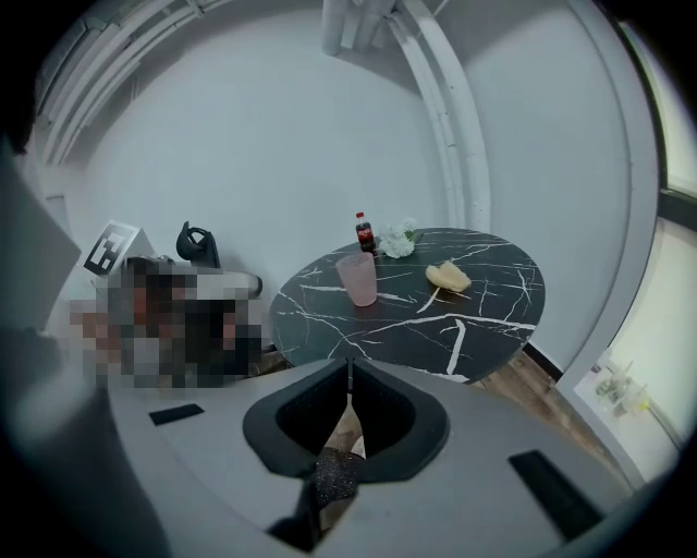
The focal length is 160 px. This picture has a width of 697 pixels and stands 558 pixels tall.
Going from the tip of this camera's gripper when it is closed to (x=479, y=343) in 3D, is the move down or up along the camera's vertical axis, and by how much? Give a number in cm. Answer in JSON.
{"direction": "down", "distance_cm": 3.8}

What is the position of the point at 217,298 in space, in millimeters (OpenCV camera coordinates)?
(-118, 17, 122)

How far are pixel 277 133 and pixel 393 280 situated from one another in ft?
3.427

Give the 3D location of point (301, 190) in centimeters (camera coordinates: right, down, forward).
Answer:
(-29.1, -51.7, 87.6)

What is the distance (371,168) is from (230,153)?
87.1 cm

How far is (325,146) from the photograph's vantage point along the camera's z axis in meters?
0.799

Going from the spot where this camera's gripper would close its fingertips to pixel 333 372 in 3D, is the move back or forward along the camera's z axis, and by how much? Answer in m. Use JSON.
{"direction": "back", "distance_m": 0.020}

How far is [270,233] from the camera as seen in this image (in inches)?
37.14

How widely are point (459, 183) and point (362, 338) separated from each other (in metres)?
0.821

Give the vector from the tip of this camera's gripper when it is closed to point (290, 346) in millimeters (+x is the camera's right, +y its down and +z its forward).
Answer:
(-109, 77, 187)

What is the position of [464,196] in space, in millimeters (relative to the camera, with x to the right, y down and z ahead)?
(533, -384, 636)

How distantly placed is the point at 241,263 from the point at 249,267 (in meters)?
0.068

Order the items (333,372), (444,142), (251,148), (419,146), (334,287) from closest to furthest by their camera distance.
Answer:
(333,372) < (334,287) < (444,142) < (251,148) < (419,146)

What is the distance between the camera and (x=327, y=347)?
0.269 metres

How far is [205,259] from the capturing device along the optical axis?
0.623m

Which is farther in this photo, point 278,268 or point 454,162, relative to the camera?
point 278,268

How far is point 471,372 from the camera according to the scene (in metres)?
0.158

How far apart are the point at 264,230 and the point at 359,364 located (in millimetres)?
1053

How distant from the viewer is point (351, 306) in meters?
0.359

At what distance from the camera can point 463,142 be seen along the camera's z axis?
1.594 ft

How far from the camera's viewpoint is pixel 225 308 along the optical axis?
140mm

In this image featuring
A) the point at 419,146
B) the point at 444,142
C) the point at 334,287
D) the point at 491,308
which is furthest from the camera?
the point at 419,146

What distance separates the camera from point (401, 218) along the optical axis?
101.7 cm

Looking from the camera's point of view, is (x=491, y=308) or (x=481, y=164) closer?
(x=491, y=308)

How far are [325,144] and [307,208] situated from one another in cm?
39.8

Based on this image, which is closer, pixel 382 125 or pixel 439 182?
pixel 382 125

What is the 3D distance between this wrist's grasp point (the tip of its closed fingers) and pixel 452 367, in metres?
0.162
